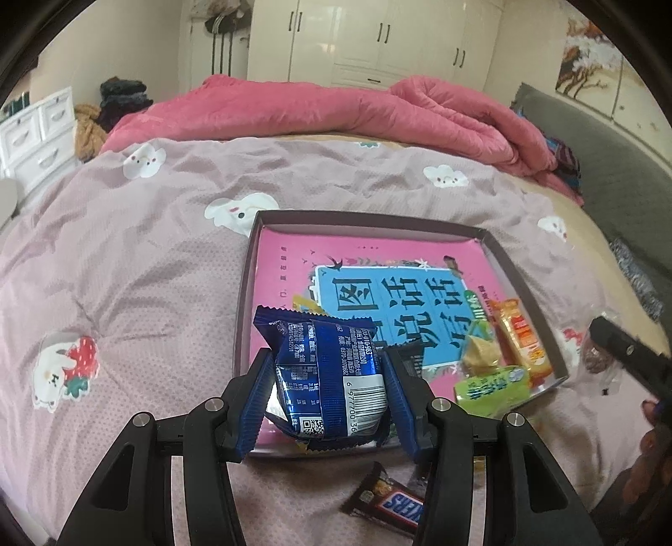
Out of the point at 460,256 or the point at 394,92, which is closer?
the point at 460,256

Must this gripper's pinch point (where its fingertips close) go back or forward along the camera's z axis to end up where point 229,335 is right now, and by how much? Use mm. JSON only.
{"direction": "forward", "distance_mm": 62}

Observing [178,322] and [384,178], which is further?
[384,178]

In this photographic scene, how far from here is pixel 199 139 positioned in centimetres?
45.2

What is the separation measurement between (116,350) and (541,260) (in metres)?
0.551

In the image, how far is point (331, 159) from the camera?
40.2 centimetres

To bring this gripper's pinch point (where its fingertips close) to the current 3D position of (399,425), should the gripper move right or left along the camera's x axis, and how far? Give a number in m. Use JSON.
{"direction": "right", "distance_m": 0.025}

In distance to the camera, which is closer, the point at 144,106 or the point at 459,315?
the point at 459,315

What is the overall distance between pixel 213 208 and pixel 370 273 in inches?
8.11

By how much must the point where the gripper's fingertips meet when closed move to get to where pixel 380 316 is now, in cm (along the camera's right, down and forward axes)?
(4.4, -0.9, 9.6)

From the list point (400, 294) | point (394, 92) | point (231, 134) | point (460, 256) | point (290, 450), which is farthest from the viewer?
point (394, 92)

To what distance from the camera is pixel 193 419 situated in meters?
0.067

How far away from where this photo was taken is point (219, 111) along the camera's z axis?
470 millimetres

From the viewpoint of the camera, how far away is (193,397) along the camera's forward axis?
153 mm

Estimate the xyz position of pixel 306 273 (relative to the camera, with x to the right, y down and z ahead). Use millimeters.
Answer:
(-24, -14, 249)

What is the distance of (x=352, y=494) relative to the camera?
4.97 inches

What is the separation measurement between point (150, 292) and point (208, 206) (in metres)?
0.139

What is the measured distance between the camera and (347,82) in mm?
1888

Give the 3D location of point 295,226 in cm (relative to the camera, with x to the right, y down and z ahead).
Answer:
(-3.9, -6.7, 27.6)

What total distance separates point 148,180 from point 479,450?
48.4 cm

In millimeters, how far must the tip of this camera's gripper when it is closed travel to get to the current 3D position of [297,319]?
32

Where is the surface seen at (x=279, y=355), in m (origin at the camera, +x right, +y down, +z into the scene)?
(-0.020, 0.027, 0.100)

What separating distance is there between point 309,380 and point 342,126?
2.198 feet

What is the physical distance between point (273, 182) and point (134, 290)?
0.728 ft

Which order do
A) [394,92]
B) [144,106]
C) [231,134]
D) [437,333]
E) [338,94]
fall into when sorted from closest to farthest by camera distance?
[437,333]
[231,134]
[338,94]
[394,92]
[144,106]

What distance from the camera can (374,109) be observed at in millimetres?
562

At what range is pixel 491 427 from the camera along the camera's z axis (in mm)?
65
